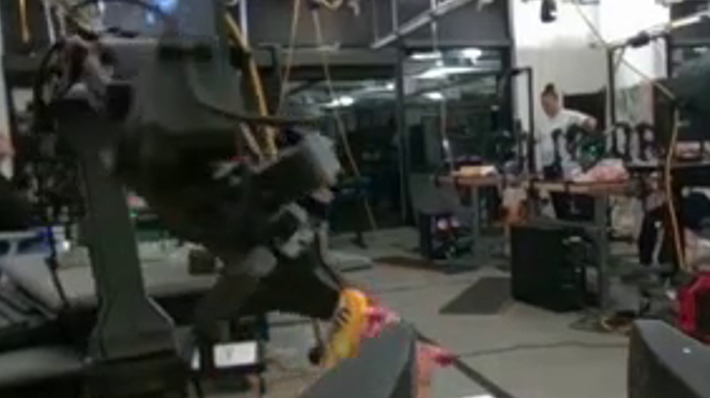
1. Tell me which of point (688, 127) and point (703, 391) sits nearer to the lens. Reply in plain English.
Looks like point (703, 391).
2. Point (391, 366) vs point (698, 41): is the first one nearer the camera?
Yep.
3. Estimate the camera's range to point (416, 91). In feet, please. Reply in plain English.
Point (416, 91) sits about 18.8ft away.
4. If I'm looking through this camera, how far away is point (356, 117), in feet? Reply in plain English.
Around 19.0ft.
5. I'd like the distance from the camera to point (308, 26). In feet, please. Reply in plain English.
Somewhere near 19.0ft.
